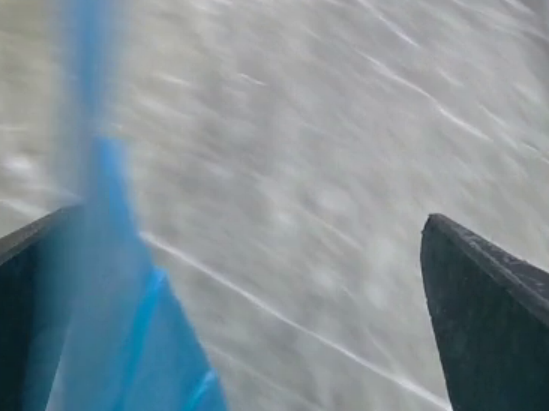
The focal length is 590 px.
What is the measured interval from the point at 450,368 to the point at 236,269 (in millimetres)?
285

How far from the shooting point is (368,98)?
0.482 metres

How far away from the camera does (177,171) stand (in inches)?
16.80

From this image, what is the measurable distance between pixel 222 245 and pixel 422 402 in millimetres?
166

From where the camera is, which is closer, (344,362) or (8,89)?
(344,362)

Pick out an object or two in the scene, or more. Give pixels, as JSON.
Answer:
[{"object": "blue film", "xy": [104, 332]}]

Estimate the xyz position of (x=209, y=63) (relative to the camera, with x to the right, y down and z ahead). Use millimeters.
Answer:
(-53, -116, 470)

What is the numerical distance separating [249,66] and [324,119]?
0.076 m

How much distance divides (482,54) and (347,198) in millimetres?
206

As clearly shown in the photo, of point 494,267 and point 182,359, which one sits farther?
point 182,359

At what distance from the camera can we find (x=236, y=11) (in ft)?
1.632

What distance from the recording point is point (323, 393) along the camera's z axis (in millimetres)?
381

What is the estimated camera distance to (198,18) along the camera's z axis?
48.8 cm

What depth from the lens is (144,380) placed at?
1.185 feet

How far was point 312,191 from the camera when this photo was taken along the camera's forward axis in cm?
43.8

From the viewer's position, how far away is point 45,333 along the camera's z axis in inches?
5.03

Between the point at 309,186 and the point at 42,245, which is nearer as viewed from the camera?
the point at 42,245

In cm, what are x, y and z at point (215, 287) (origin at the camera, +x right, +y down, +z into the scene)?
(-3.9, 5.4, 39.8)
